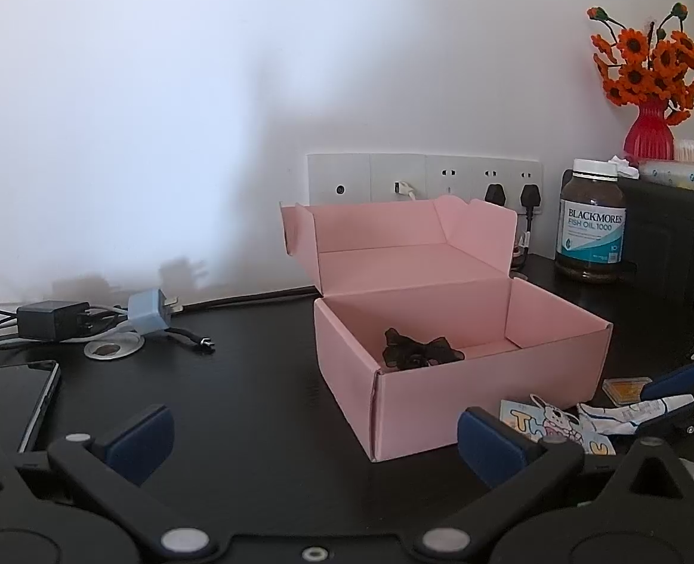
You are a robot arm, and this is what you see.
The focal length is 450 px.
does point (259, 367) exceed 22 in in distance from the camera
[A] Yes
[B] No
B
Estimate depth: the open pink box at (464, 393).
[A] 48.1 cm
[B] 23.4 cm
B
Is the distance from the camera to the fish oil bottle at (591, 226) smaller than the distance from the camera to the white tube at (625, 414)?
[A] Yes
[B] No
B
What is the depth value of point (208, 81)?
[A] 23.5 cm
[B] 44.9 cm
B
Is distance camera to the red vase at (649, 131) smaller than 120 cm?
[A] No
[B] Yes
B
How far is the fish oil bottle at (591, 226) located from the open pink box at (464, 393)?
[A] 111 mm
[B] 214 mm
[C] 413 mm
C
